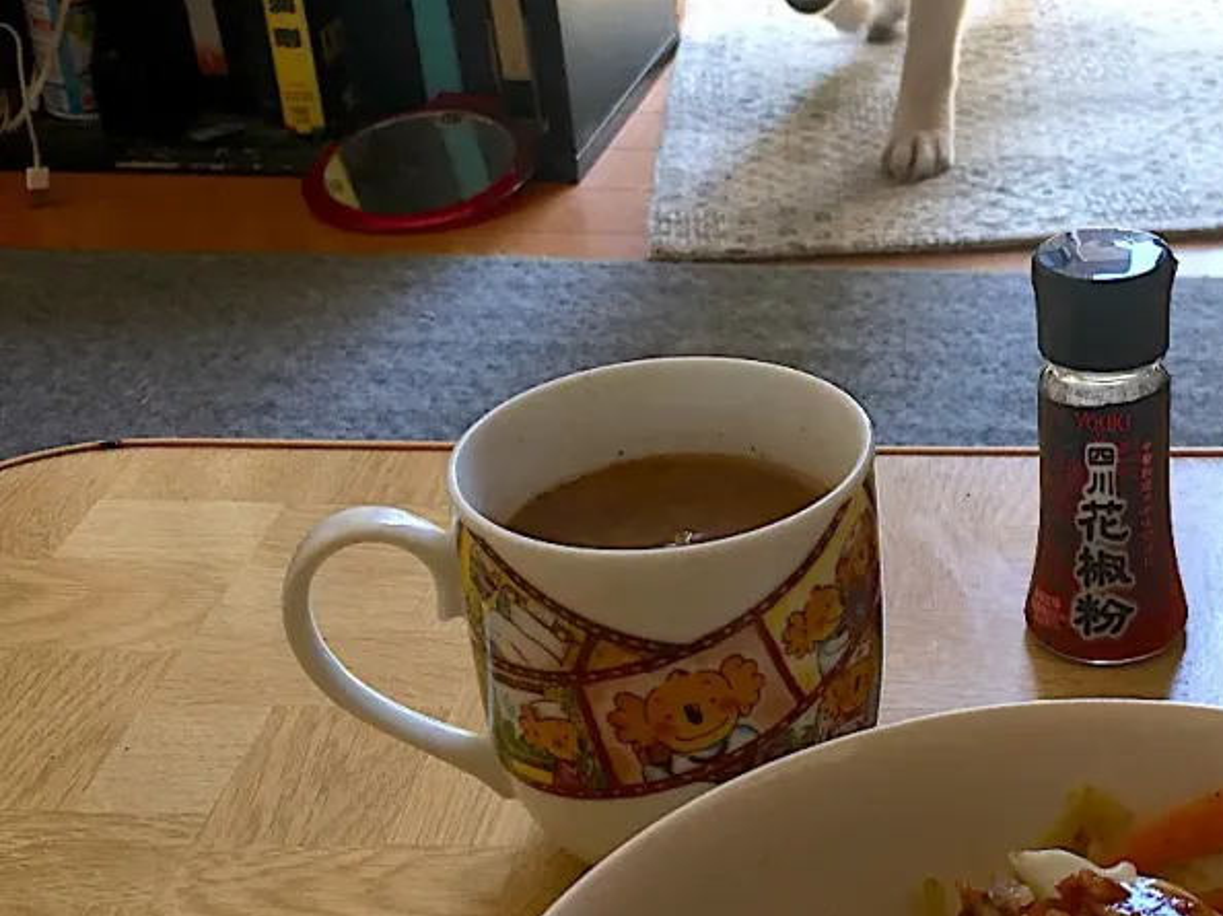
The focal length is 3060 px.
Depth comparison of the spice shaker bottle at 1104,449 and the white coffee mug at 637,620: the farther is the spice shaker bottle.
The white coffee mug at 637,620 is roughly 8.5 cm across.
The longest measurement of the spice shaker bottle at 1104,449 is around 9.6 cm.
